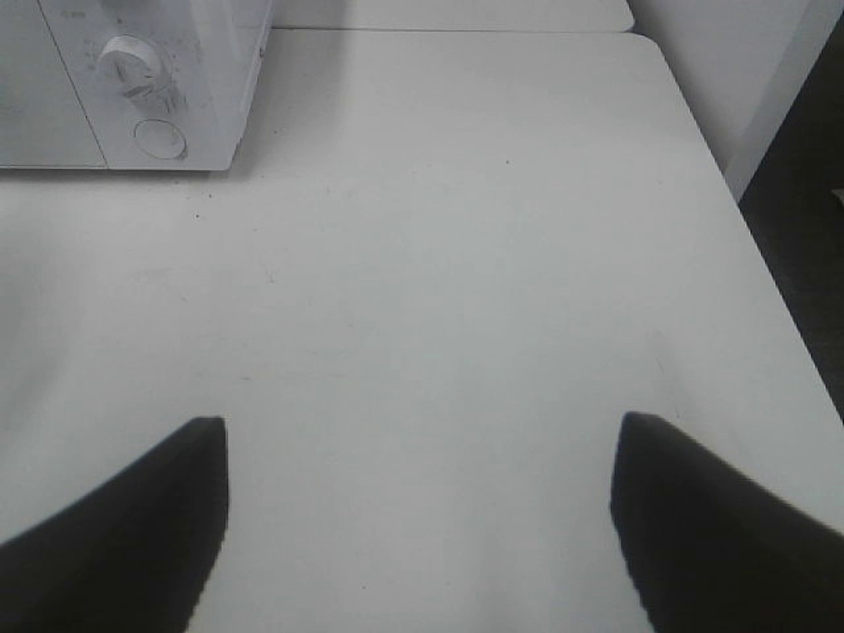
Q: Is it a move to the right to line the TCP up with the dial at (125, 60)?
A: no
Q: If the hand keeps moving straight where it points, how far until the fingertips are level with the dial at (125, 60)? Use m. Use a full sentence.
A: Measured along the approach axis, the fingertips are short of the dial at (125, 60) by 0.349 m.
